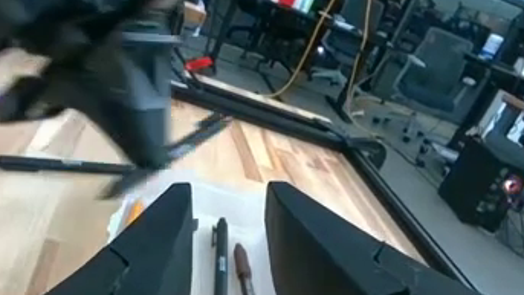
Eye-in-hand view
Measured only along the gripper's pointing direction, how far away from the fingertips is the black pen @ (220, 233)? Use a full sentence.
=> The axial distance from the jaws to the black pen @ (220, 233) is 28.9 cm.
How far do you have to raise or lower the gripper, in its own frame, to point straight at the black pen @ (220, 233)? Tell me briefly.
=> The gripper should go 19.4 cm down.
